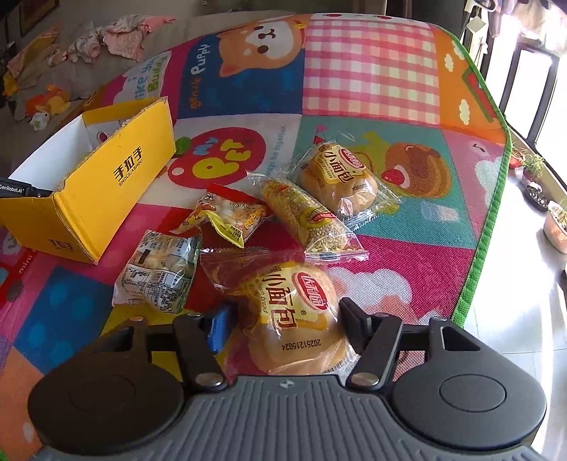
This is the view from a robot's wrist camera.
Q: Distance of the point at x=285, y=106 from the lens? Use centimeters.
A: Around 33.9 centimeters.
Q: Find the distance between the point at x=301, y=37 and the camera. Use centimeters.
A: Around 31.2 centimeters.
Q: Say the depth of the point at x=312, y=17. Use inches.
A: Around 13.0 inches.
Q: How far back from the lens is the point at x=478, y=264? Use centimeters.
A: Around 19.5 centimeters.
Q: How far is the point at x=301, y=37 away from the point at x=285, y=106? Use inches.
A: Around 4.8 inches.
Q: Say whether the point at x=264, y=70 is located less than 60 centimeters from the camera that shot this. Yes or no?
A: Yes.
